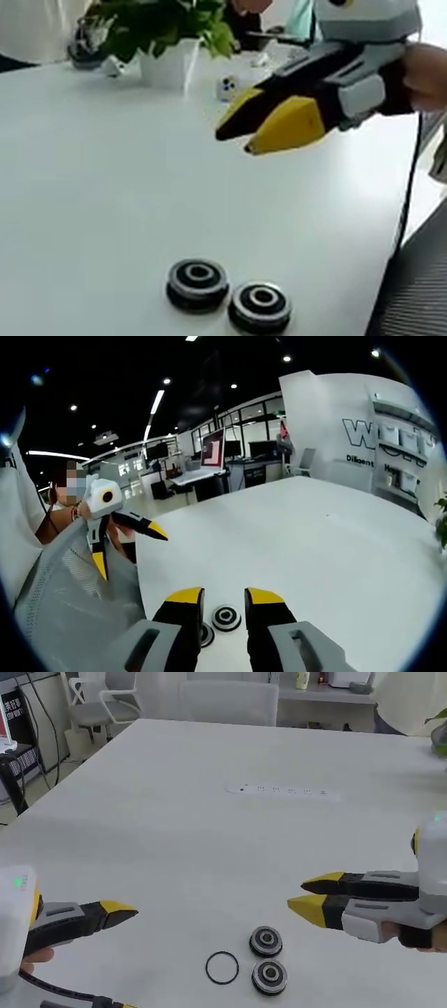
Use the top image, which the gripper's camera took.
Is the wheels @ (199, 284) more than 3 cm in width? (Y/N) Y
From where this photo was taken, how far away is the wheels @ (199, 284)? Looking through the camera, the wheels @ (199, 284) is about 26.9 cm away.
